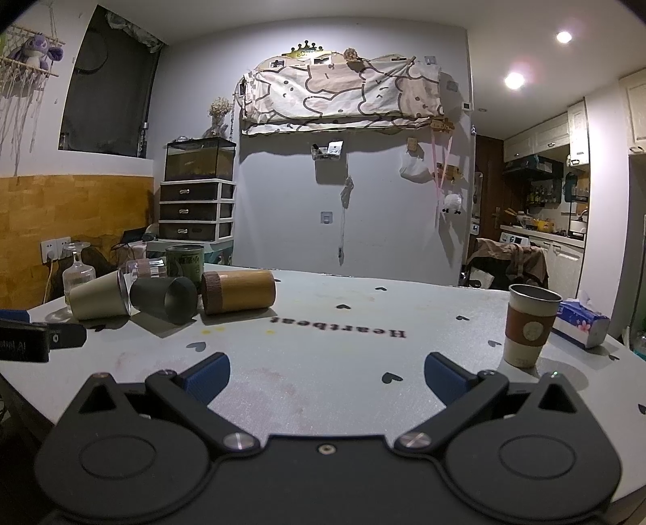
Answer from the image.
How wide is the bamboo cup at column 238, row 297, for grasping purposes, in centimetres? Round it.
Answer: About 7 centimetres
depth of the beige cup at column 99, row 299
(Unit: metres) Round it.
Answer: About 0.37 metres
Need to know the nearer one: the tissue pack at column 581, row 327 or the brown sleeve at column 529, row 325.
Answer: The brown sleeve
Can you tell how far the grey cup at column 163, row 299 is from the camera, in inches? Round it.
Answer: About 15 inches
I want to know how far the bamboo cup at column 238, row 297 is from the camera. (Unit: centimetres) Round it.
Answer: About 47 centimetres
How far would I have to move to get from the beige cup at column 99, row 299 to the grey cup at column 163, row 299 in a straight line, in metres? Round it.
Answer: About 0.13 metres
